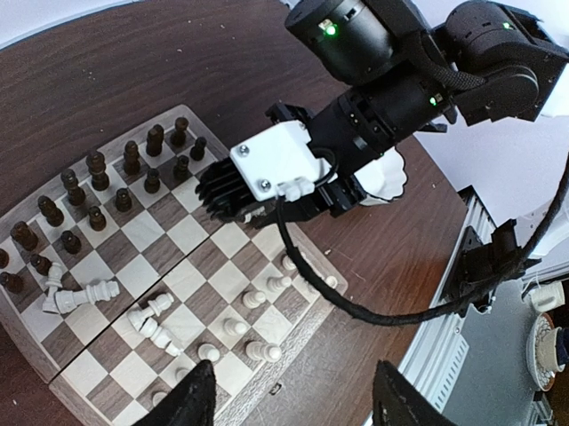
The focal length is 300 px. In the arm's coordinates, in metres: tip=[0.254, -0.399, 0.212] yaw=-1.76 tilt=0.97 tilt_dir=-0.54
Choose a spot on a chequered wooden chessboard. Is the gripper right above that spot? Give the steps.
Chequered wooden chessboard: at (161, 248)
Spot straight below the gripper: (200, 360)
Error right in the image ≈ -0.051 m
Error up in the image ≈ 0.095 m
Image right, in the arm's axes = (cos(yaw), sin(yaw)) = (cos(-1.76), sin(-1.76)) = (-0.188, -0.982)
Image up, in the arm's axes = (-sin(yaw), cos(yaw)) = (0.982, -0.188)
Move = error right × image right + error up × image up = -0.051 × (-0.188, -0.982) + 0.095 × (0.982, -0.188) = (0.103, 0.032) m
Target = tip + move = (0.254, -0.399) + (0.103, 0.032) = (0.357, -0.367) m
Length of the move = √(0.103² + 0.032²) = 0.108 m
Lined up (within 0.02 m)? 0.108 ≥ 0.02, so no
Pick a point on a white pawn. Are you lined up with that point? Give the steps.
White pawn: at (269, 352)
Spot straight below the gripper: (200, 360)
Error right in the image ≈ 0.057 m
Error up in the image ≈ 0.012 m
Image right, in the arm's axes = (cos(yaw), sin(yaw)) = (cos(-1.76), sin(-1.76)) = (-0.188, -0.982)
Image up, in the arm's axes = (-sin(yaw), cos(yaw)) = (0.982, -0.188)
Move = error right × image right + error up × image up = 0.057 × (-0.188, -0.982) + 0.012 × (0.982, -0.188) = (0.001, -0.058) m
Target = tip + move = (0.254, -0.399) + (0.001, -0.058) = (0.255, -0.457) m
Length of the move = √(0.001² + (-0.058)²) = 0.058 m
Lined up (within 0.02 m)? 0.058 ≥ 0.02, so no
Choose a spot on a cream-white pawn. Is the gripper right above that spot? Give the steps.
Cream-white pawn: at (276, 284)
Spot straight below the gripper: (200, 360)
Error right in the image ≈ 0.060 m
Error up in the image ≈ 0.078 m
Image right, in the arm's axes = (cos(yaw), sin(yaw)) = (cos(-1.76), sin(-1.76)) = (-0.188, -0.982)
Image up, in the arm's axes = (-sin(yaw), cos(yaw)) = (0.982, -0.188)
Move = error right × image right + error up × image up = 0.060 × (-0.188, -0.982) + 0.078 × (0.982, -0.188) = (0.065, -0.074) m
Target = tip + move = (0.254, -0.399) + (0.065, -0.074) = (0.319, -0.473) m
Length of the move = √(0.065² + (-0.074)²) = 0.098 m
Lined up (within 0.02 m)? 0.098 ≥ 0.02, so no
